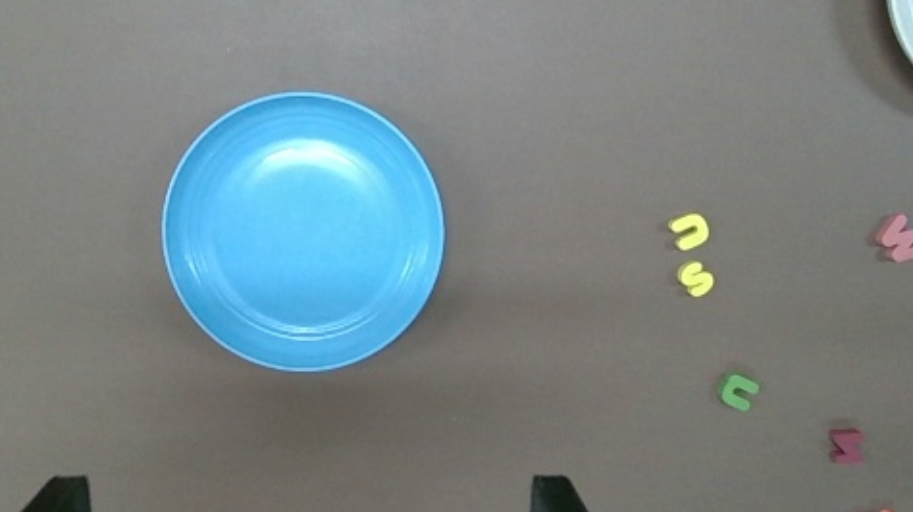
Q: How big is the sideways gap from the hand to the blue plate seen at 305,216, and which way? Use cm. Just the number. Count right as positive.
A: -3.0
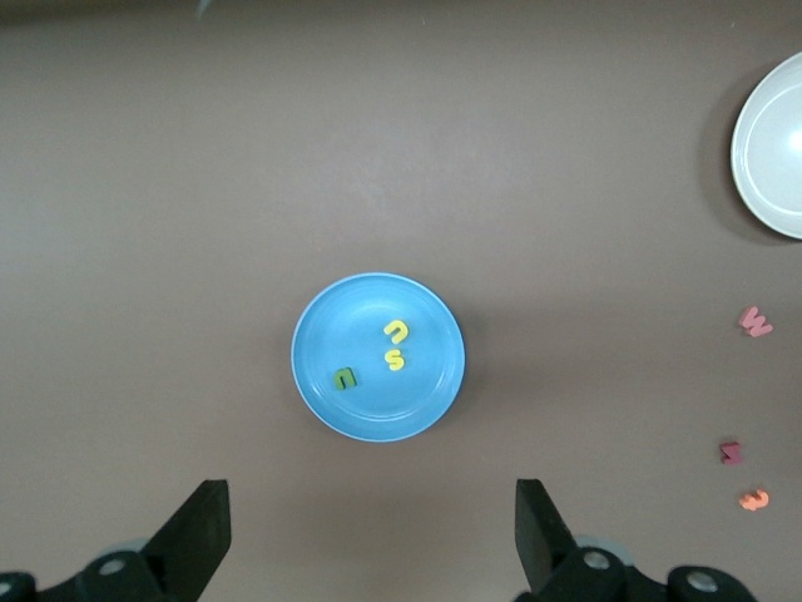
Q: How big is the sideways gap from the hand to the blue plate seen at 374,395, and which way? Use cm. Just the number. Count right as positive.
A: -2.7
